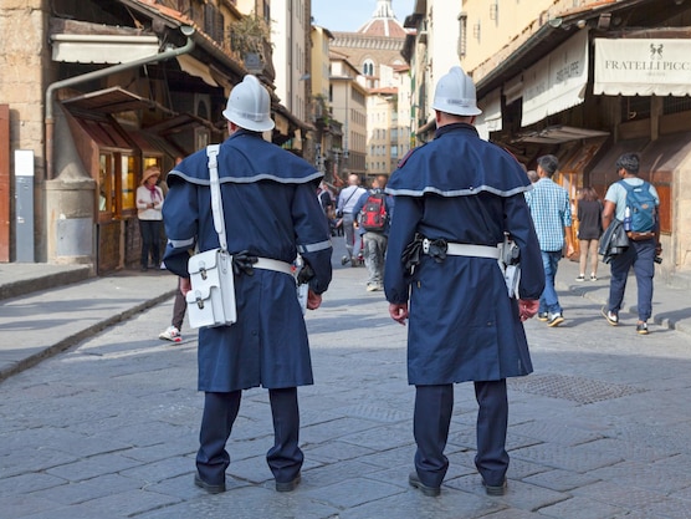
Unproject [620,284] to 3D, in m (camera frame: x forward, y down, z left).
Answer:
(11.32, 0.25, -2.74)

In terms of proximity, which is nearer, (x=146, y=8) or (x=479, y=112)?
(x=479, y=112)

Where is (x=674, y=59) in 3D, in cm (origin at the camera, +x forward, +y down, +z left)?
(1604, -282, -464)

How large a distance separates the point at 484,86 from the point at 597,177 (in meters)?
5.62

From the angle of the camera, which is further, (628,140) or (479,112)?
(628,140)

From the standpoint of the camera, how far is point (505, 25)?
107 feet

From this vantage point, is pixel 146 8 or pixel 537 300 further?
pixel 146 8

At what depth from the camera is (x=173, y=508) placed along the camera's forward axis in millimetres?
4814

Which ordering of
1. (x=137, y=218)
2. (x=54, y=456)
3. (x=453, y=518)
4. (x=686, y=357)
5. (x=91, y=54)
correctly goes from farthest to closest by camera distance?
1. (x=137, y=218)
2. (x=91, y=54)
3. (x=686, y=357)
4. (x=54, y=456)
5. (x=453, y=518)

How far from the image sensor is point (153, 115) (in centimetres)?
2214

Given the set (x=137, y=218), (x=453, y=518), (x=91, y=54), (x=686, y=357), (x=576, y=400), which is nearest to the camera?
(x=453, y=518)

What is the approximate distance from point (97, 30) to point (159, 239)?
3750mm

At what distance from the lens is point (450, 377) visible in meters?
4.91

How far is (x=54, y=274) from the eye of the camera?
14749mm

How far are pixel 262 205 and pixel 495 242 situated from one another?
1037 millimetres

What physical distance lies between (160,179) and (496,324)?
55.8 feet

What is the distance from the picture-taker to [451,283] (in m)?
4.92

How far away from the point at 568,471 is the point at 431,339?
1085 mm

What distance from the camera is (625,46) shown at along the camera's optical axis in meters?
16.1

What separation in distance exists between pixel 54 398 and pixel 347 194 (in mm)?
13415

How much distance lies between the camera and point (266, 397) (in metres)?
7.42

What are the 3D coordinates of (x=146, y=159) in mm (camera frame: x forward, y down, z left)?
(20795, -1810, 3630)

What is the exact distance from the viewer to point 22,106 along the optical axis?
52.0ft
